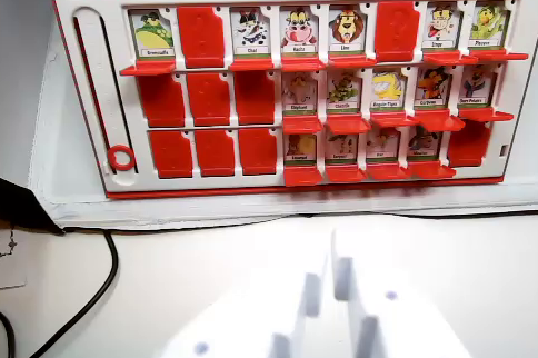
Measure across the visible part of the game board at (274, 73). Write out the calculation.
Physical span ~ 31.1 cm
Edges: (72, 73), (529, 73)
Apparent span = 529 - 72 = 457 px
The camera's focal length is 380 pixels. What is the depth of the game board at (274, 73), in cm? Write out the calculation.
Distance from the camera = focal length * physical span / apparent span = 380 * 31.1 / 457 = 25.9 cm
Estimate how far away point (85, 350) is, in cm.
26.9
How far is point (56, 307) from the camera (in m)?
0.282
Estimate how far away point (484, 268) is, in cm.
30.3
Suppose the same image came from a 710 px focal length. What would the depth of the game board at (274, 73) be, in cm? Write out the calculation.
Distance from the camera = focal length * physical span / apparent span = 710 * 31.1 / 457 = 48.3 cm
